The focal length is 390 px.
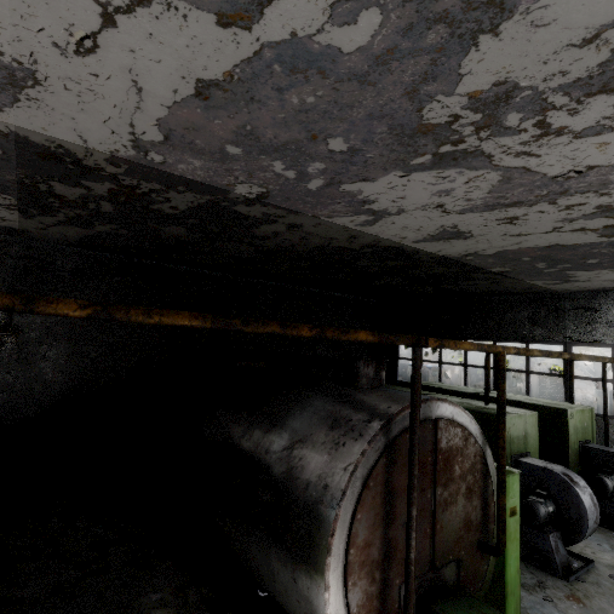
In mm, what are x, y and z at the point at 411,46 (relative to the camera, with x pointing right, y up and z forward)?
(870, 2190, 3126)

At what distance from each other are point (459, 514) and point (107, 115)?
23.4ft

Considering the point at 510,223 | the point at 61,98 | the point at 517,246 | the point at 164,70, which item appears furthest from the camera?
the point at 517,246

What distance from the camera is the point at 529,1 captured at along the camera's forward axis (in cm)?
265

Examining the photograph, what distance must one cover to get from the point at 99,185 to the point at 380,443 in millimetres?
6423

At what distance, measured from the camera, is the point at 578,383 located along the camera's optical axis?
3417cm

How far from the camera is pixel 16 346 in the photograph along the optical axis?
12.0m

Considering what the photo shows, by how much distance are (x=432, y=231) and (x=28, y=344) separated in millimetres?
12553

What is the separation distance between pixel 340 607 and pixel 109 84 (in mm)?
6202

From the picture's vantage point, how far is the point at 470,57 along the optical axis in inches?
127

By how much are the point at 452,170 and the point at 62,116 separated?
5143 mm

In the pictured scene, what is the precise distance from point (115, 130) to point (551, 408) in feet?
44.5

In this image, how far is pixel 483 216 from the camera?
7.12 m

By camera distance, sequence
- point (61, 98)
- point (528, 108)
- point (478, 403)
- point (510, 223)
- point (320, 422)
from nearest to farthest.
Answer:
point (528, 108) < point (61, 98) < point (320, 422) < point (510, 223) < point (478, 403)

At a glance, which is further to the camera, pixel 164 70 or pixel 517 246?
pixel 517 246

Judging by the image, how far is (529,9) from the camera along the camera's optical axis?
2.71m

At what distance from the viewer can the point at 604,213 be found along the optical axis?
260 inches

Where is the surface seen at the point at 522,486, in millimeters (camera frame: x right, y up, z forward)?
(5130, -4235, 9770)

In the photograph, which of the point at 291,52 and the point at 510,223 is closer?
the point at 291,52

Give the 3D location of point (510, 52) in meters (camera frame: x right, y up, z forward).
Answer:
(1.69, 2.13, 3.14)

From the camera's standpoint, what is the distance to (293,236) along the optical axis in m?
9.50

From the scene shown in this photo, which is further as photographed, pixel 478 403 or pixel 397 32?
pixel 478 403

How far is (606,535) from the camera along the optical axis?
35.4 feet
